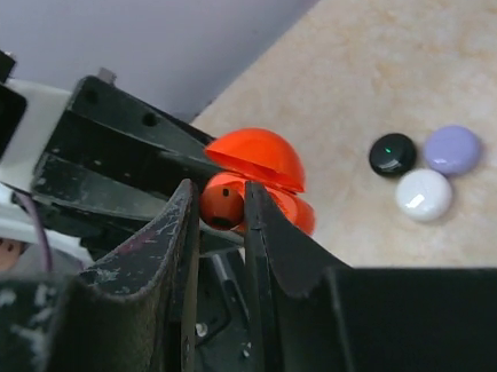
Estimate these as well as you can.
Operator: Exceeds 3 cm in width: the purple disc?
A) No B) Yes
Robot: B
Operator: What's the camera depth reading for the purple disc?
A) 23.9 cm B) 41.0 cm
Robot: B
